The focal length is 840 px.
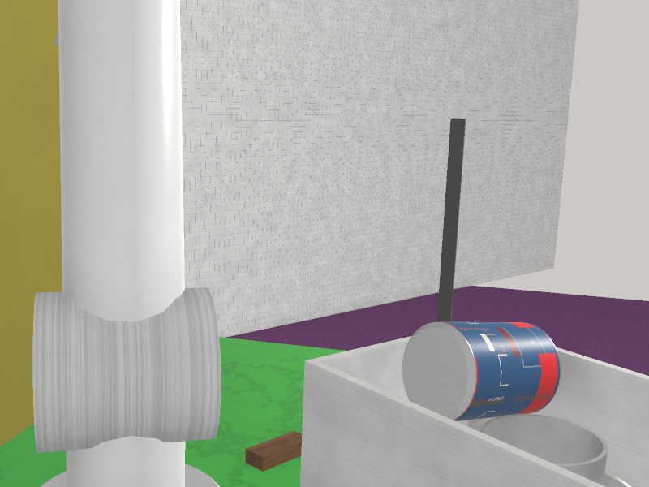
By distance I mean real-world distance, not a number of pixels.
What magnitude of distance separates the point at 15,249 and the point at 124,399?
0.432 meters

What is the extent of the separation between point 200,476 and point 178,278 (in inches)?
6.53

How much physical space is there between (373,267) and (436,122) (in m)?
0.915

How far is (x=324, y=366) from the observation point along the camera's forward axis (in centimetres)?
63.7

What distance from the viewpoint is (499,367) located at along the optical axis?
0.614 meters

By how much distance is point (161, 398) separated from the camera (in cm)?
53.7

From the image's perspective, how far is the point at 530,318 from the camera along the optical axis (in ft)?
14.994

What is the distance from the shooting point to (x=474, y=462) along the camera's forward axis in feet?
1.718

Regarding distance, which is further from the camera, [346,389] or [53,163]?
[53,163]

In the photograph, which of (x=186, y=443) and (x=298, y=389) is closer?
(x=186, y=443)

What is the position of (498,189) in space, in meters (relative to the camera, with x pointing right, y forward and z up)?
(1.096, 5.297, 0.340)

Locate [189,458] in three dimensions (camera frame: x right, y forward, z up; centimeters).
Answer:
(-12.0, 74.4, -19.0)

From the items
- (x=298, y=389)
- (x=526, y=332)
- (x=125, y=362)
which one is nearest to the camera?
(x=125, y=362)

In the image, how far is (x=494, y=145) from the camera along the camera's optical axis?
5.192 meters

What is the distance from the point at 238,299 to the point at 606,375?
343.5 centimetres

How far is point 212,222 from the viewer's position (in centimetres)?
385.7

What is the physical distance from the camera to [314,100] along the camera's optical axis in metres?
4.148

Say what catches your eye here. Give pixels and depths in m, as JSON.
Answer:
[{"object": "can", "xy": [480, 368], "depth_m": 0.601}]
